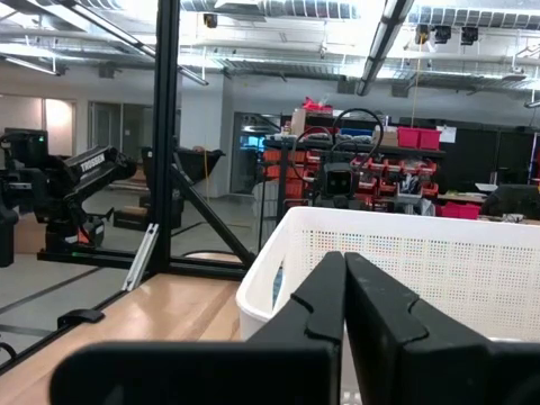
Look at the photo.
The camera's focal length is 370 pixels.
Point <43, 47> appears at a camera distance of 16.1 feet.
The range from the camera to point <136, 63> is 16.5 feet.
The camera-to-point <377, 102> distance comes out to 14.7 feet.
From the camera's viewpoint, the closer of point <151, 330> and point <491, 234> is point <491, 234>.
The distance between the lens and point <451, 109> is 13.4 feet.
